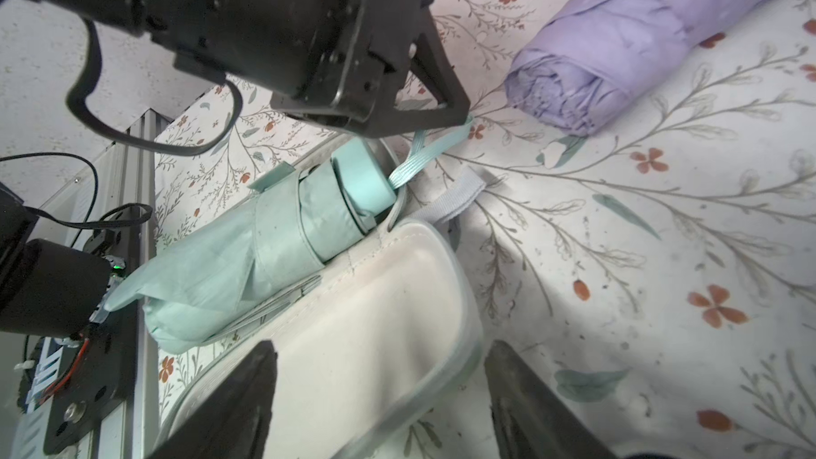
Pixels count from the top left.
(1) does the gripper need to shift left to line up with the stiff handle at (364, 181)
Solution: yep
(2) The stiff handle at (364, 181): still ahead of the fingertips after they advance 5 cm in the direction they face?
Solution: yep
